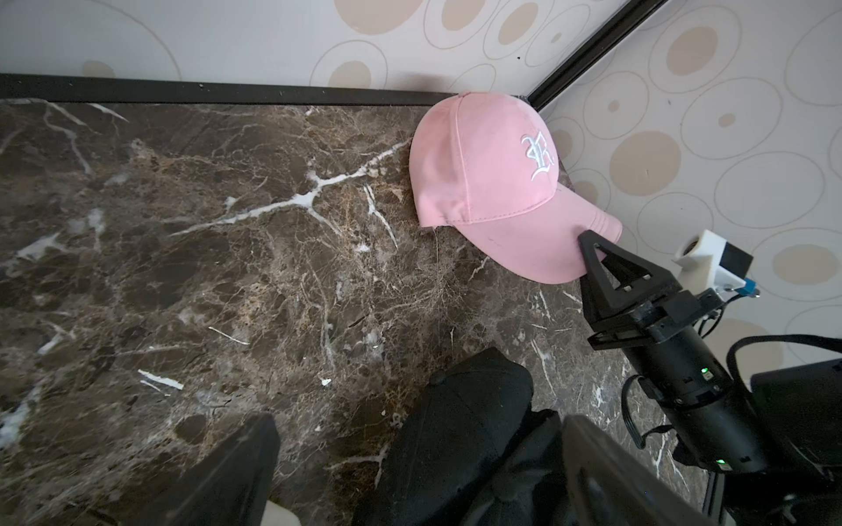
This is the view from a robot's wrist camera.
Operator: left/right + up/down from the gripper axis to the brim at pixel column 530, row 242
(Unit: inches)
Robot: Right: 4.6in / down: 1.3in
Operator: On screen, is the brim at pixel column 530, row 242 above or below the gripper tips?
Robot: Above
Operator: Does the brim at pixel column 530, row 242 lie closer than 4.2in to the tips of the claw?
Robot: No
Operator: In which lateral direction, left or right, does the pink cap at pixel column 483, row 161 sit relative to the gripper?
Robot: Right
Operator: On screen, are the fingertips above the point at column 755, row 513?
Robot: Yes
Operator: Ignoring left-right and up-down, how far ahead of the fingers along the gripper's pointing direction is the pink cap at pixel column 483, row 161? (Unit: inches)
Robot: Approximately 9.3in
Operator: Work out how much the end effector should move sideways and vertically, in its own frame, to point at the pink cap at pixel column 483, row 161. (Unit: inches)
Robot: Right: 2.6in / up: 1.6in
